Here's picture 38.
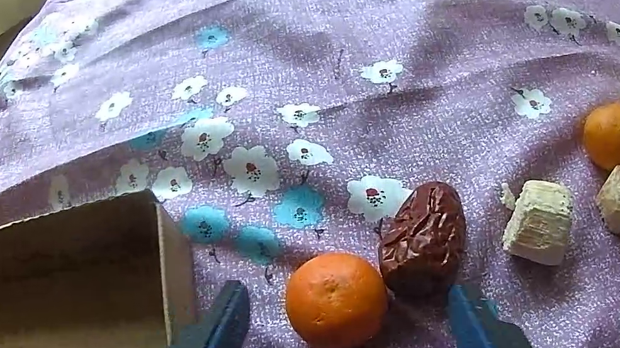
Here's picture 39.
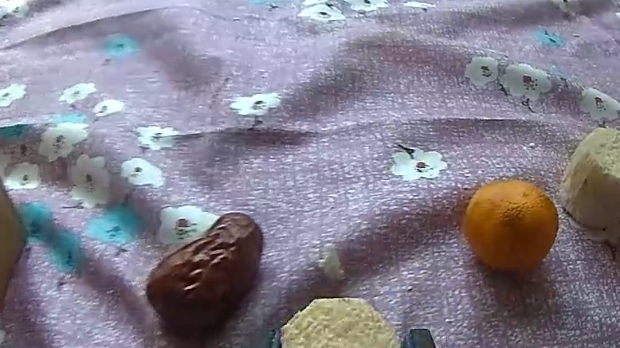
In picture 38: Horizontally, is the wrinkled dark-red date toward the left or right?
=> Right
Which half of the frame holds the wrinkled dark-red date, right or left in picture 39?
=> Left
